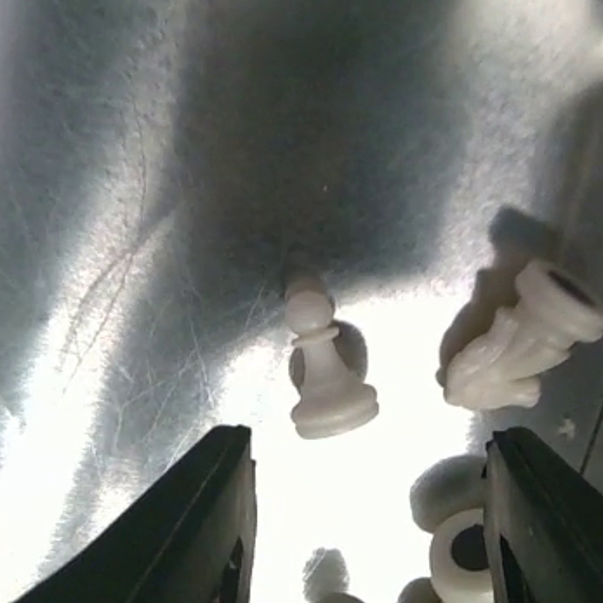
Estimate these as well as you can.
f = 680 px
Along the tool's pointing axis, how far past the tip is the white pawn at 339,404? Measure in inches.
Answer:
About 1.0 inches
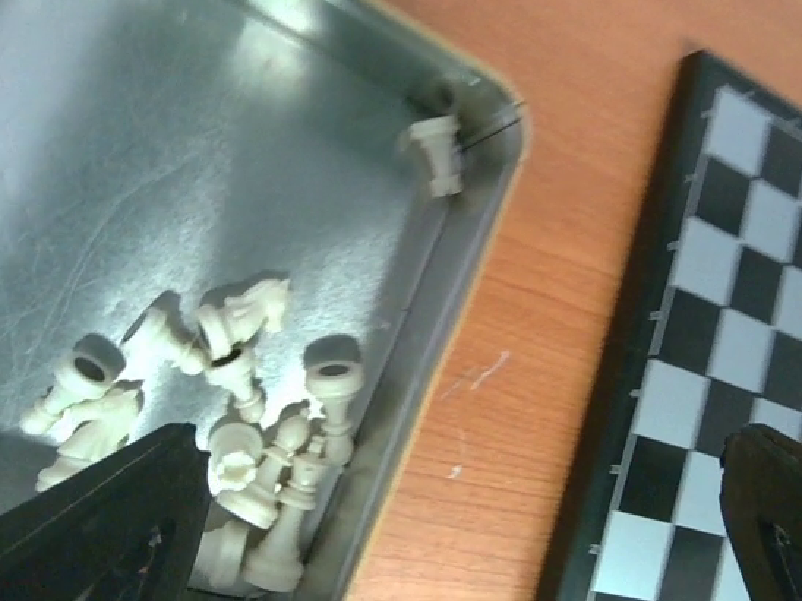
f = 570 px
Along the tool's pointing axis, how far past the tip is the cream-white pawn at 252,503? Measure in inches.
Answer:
About 2.1 inches
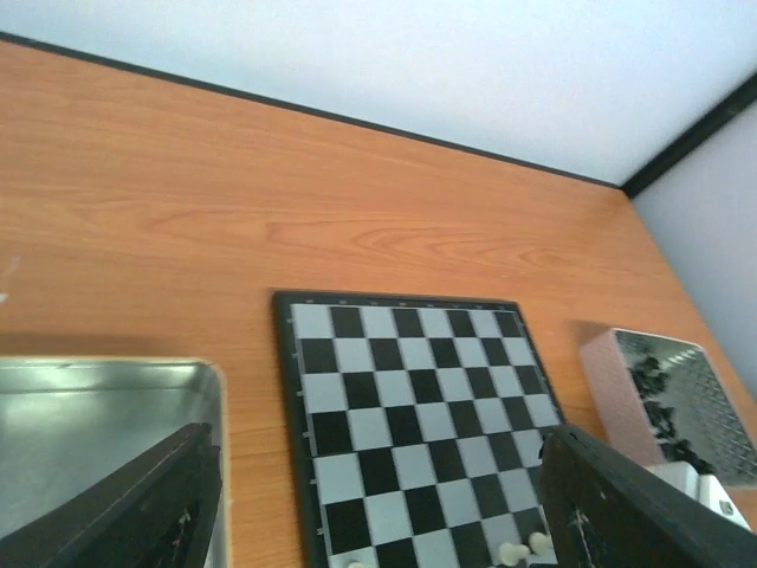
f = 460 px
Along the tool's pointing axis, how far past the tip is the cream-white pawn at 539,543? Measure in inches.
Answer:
About 6.9 inches
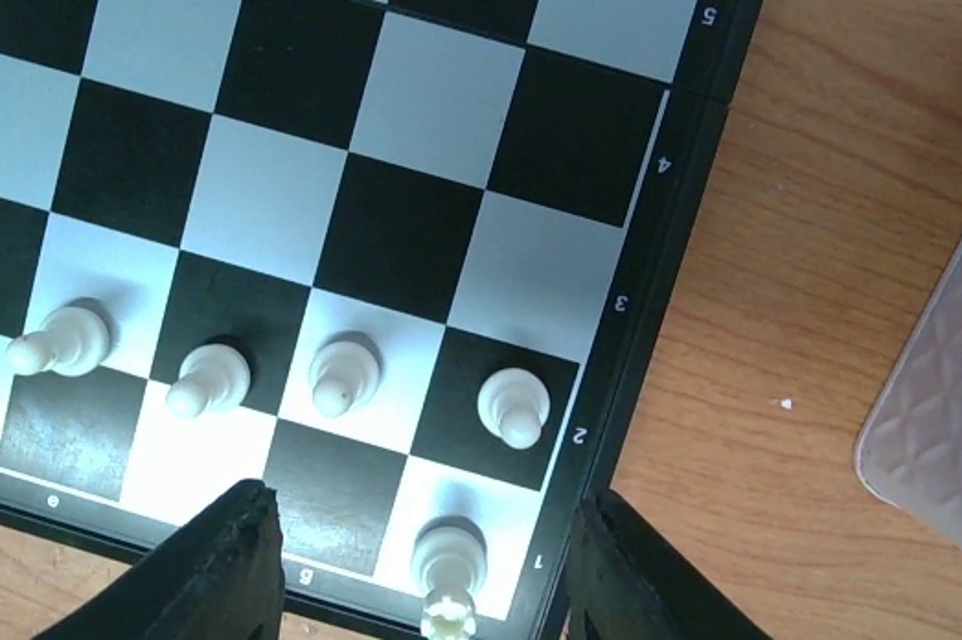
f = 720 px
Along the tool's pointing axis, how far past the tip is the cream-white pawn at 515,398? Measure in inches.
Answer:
About 2.2 inches
